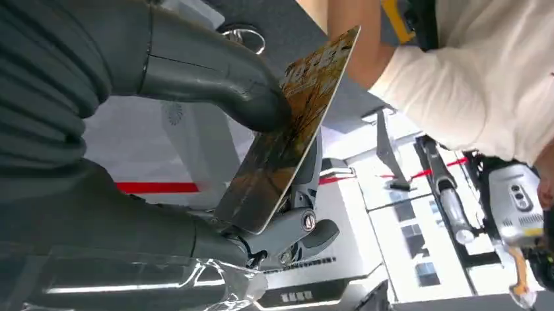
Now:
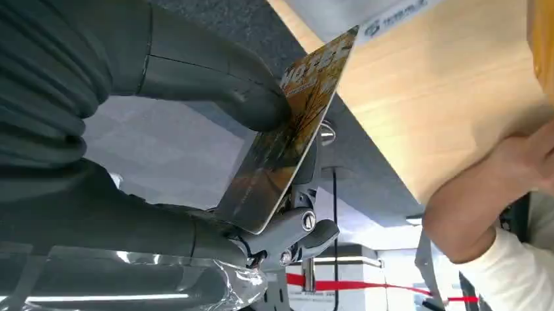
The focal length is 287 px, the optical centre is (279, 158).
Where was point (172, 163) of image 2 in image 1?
[109, 123]
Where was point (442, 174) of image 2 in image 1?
out of view
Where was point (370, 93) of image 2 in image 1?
out of view
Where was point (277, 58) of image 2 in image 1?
out of view
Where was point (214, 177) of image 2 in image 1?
[161, 126]
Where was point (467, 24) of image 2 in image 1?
out of view
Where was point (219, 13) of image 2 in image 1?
out of view
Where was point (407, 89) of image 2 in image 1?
out of view
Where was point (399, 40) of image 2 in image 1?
out of view
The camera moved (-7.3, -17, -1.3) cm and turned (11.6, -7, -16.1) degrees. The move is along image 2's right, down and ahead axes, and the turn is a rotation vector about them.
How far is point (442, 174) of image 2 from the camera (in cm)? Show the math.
Match in image 1: out of view, so can't triangulate
Estimated depth ≈ 42.6 cm
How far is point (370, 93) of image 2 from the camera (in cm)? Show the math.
Match in image 1: out of view, so can't triangulate
Estimated depth ≈ 27.2 cm
